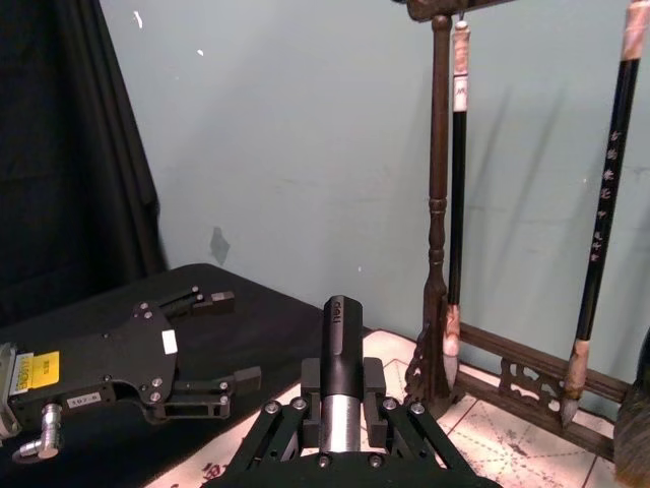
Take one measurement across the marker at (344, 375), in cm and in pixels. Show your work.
Real size ≈ 1.7 cm
Opposite edges: (320, 375), (362, 376)
Size in pixels = sqrt((362 - 320)^2 + (376 - 375)^2) = 42 px
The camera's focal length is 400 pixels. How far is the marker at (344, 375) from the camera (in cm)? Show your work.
Distance = focal length * real size / size in pixels = 400 * 1.7 / 42 = 16.2 cm
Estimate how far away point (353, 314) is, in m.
0.171
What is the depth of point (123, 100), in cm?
82.6
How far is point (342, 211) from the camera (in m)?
0.510
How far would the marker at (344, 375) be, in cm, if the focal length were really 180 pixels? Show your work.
Distance = focal length * real size / size in pixels = 180 * 1.7 / 42 = 7.3 cm
